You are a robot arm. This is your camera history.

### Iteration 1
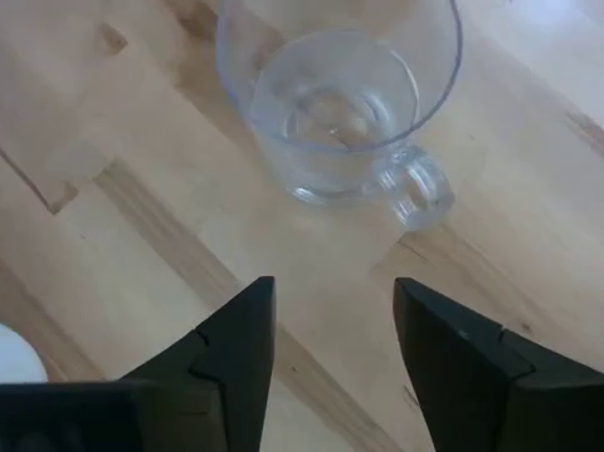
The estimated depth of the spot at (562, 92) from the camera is 0.198 m.
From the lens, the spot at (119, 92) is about 0.212 m away.
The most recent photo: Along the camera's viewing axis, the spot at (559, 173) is 0.192 m out.

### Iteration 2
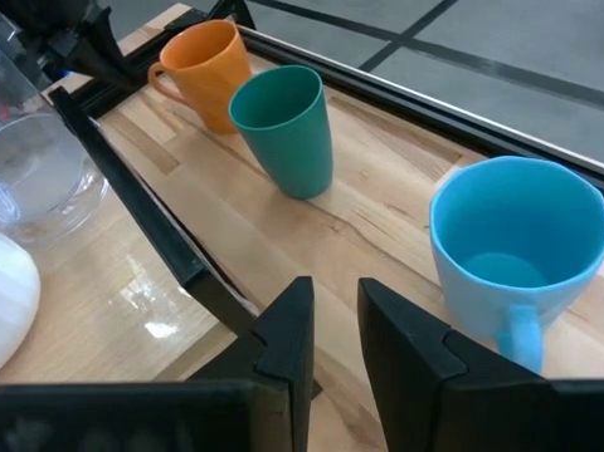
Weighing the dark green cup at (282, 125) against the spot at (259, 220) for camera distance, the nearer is the dark green cup at (282, 125).
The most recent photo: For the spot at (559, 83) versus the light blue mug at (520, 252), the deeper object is the spot at (559, 83).

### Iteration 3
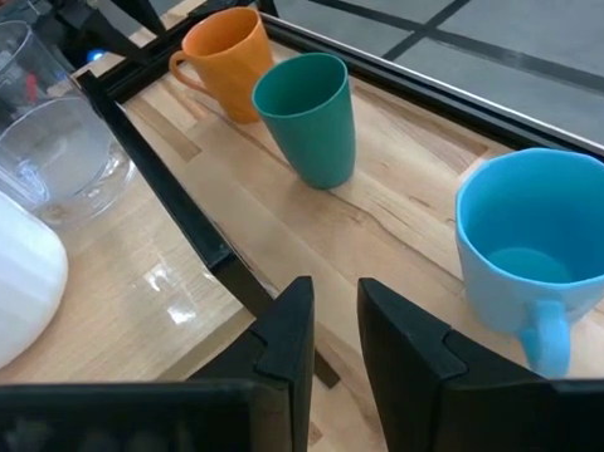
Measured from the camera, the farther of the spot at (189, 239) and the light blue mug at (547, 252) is the light blue mug at (547, 252).

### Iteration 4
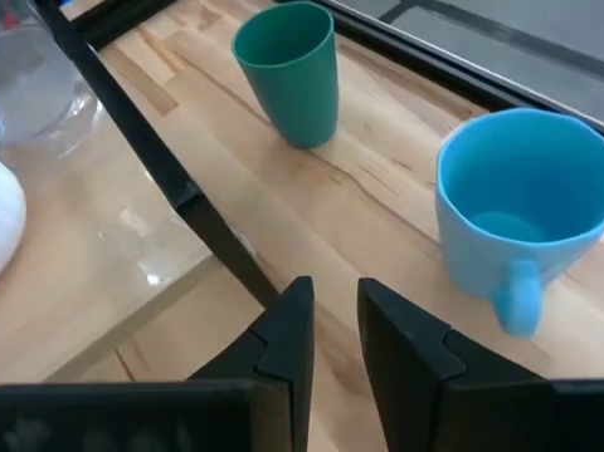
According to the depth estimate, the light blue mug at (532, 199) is 0.263 m from the camera.
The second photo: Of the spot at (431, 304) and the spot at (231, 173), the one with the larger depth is the spot at (231, 173).
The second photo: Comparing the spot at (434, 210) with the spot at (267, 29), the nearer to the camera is the spot at (434, 210).
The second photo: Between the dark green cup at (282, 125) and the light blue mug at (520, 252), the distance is 0.190 m.
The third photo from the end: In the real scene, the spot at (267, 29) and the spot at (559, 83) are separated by 1.575 m, point to point.
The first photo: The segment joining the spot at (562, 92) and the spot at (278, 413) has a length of 0.204 m.
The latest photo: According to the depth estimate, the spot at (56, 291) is 0.170 m from the camera.
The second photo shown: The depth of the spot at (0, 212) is 0.180 m.
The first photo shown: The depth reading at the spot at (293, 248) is 0.196 m.
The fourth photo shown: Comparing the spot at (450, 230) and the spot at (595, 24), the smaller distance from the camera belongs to the spot at (450, 230).
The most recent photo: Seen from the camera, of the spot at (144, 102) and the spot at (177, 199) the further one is the spot at (144, 102).
